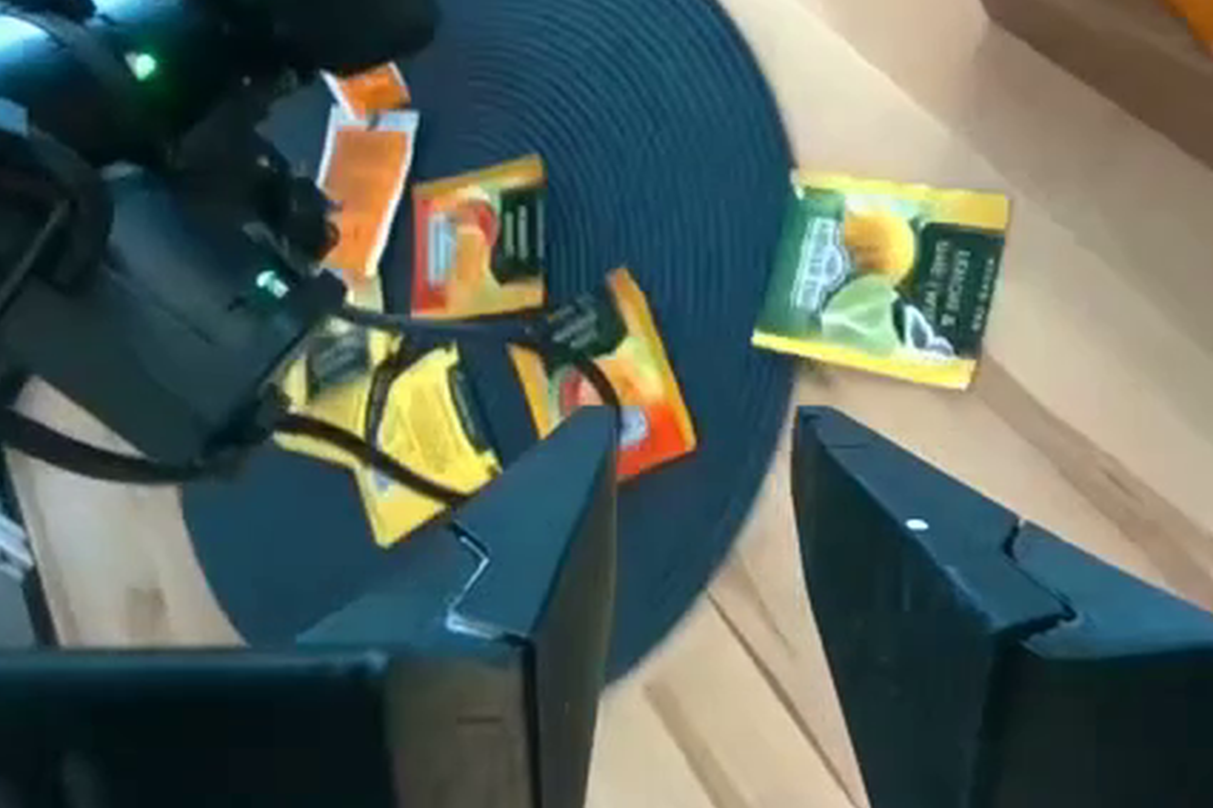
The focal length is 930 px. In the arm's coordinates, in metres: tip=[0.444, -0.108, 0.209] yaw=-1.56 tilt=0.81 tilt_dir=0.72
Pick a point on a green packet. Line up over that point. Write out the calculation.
Green packet: pixel (883, 281)
Where the gripper would land: (1068, 490)
Gap right in the picture ≈ -0.050 m
Gap up in the picture ≈ 0.070 m
Picture right, in the arm's axes = (cos(yaw), sin(yaw)) = (cos(-1.56), sin(-1.56)) = (0.011, -1.000)
Picture up, in the arm's axes = (-sin(yaw), cos(yaw)) = (1.000, 0.011)
Move = gap right × picture right + gap up × picture up = -0.050 × (0.011, -1.000) + 0.070 × (1.000, 0.011) = (0.069, 0.051) m
Target = tip + move = (0.444, -0.108) + (0.069, 0.051) = (0.513, -0.057) m
Length of the move = √(0.069² + 0.051²) = 0.086 m
Lined up already (within 0.02 m)? 0.086 ≥ 0.02, so no
